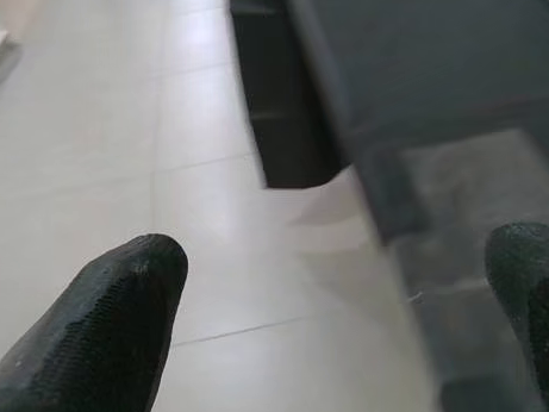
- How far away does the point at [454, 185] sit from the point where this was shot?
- 20.1 cm
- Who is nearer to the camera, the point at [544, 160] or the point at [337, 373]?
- the point at [544, 160]
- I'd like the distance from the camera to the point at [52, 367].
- 6.6 cm
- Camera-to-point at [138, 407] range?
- 7.8 cm
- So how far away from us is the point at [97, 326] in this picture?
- 7.2 cm
